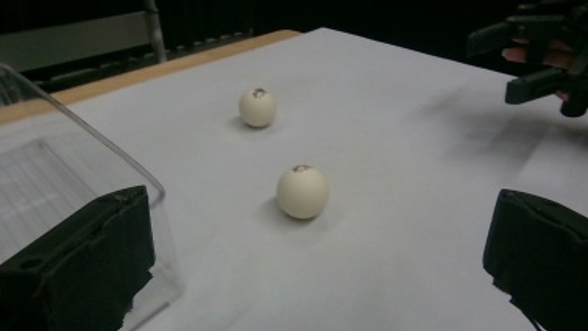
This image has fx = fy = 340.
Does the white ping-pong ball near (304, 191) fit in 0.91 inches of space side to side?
No
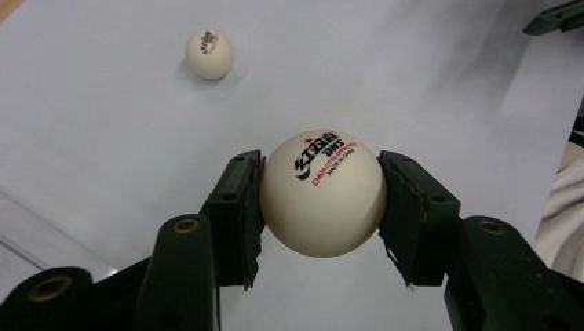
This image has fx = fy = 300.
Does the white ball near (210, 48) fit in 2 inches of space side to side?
Yes
